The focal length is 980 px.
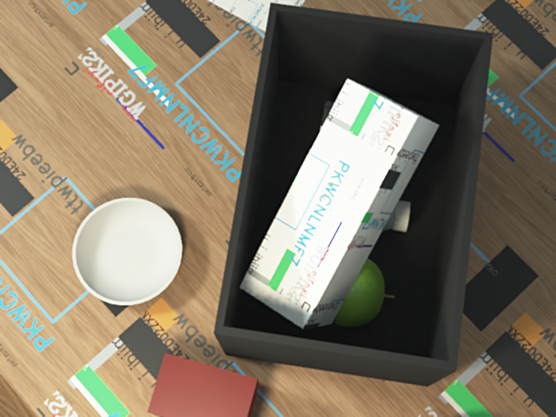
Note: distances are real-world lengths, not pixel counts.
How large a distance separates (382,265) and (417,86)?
0.185m

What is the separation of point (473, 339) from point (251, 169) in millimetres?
294

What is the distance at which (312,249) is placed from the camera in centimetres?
85.2

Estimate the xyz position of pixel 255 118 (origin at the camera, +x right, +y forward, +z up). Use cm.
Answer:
(-1.9, 85.3, 7.8)

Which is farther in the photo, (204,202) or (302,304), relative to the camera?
(204,202)

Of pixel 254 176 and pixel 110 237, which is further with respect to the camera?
pixel 110 237

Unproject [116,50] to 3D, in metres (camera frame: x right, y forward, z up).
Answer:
(-0.173, 1.054, 0.169)

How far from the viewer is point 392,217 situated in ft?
3.161

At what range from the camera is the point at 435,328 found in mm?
911

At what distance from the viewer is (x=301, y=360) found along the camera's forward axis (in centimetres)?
90.2

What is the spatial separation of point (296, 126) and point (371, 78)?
9.3cm

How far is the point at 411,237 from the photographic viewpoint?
3.269 feet

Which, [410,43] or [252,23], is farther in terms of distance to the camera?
[252,23]

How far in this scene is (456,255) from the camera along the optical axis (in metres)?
0.845

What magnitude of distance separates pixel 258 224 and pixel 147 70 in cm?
20.7

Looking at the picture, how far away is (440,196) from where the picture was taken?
3.304ft

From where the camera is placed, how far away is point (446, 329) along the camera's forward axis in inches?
32.95
